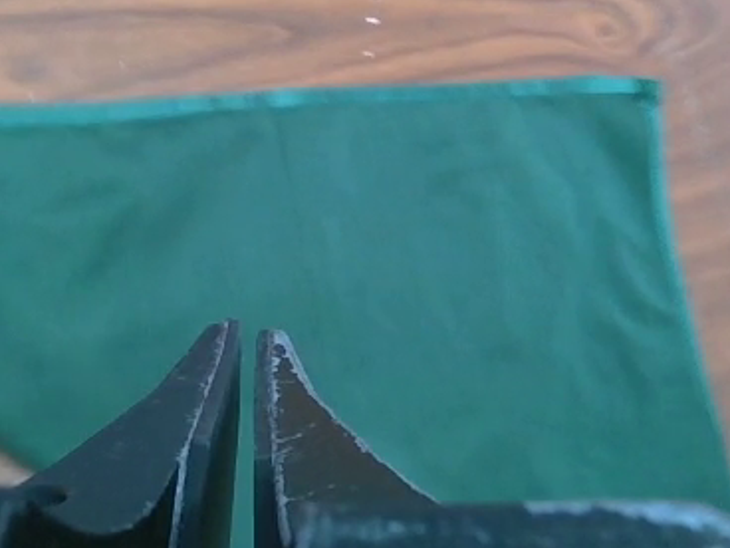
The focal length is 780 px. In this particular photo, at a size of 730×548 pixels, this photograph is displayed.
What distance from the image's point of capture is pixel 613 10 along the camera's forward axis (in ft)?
1.554

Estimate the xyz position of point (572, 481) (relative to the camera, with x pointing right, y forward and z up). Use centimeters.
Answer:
(9.6, 37.8, -9.6)

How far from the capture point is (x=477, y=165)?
1.246ft

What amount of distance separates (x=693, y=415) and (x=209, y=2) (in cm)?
33.1

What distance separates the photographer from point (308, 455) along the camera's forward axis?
8.8 centimetres

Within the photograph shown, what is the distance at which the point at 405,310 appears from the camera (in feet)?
1.113

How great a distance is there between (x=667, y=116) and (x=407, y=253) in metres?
0.232

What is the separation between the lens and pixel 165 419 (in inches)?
3.80

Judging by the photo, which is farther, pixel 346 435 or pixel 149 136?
pixel 149 136

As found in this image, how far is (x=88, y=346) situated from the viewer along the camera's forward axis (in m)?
0.258

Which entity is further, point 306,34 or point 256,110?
point 306,34

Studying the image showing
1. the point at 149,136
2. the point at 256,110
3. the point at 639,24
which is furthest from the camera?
the point at 639,24

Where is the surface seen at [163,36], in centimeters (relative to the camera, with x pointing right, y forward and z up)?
(-8.0, 29.4, 9.4)

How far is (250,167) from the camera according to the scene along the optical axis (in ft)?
1.007

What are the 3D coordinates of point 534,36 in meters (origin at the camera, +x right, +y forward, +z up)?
(0.092, 0.425, 0.130)

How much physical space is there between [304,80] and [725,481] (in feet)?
1.034

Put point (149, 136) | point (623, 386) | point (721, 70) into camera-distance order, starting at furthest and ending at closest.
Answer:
point (721, 70) → point (623, 386) → point (149, 136)

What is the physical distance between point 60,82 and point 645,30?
369 mm

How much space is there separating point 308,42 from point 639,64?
0.240 meters

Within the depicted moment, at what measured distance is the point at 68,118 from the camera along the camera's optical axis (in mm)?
266

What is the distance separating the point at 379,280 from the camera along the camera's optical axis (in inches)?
13.16

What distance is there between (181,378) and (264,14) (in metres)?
0.247

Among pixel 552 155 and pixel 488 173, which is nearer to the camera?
pixel 488 173
